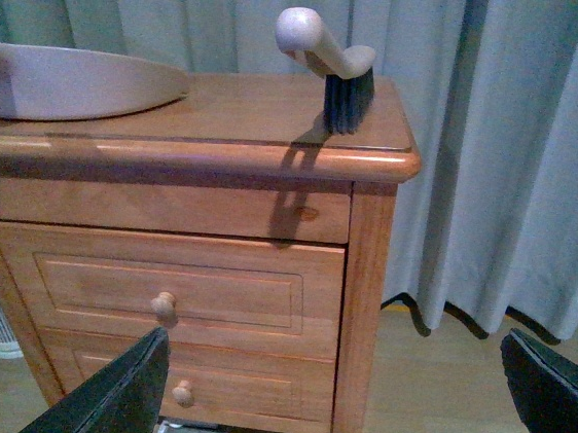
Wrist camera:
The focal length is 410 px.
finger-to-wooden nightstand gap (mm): 290
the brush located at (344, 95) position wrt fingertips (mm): 30 to the right, 9 up and 303 forward
